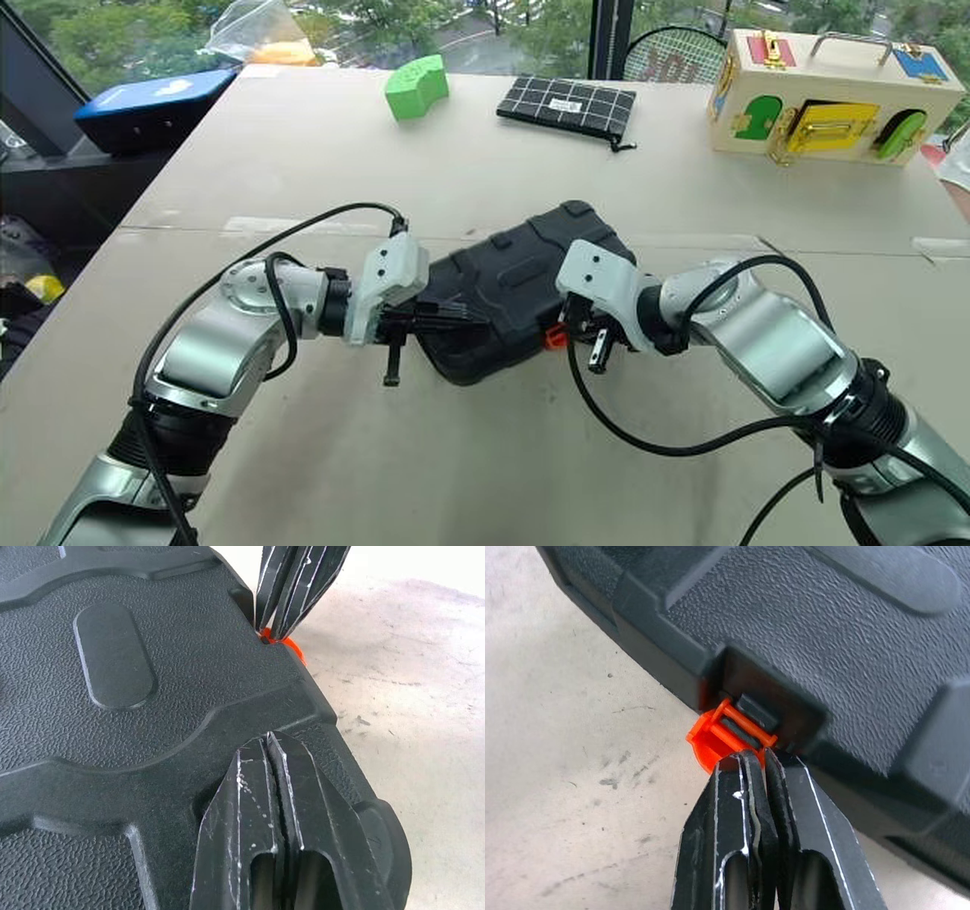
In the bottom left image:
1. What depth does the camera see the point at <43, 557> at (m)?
Approx. 0.155 m
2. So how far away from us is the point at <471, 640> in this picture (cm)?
Approx. 21.1 cm
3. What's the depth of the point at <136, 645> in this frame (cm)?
Approx. 12.8 cm
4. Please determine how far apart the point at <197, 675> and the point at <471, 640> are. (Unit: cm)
Approx. 19.2 cm
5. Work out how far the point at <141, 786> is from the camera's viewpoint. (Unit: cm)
Approx. 9.4 cm
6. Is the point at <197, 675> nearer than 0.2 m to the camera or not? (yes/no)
Yes
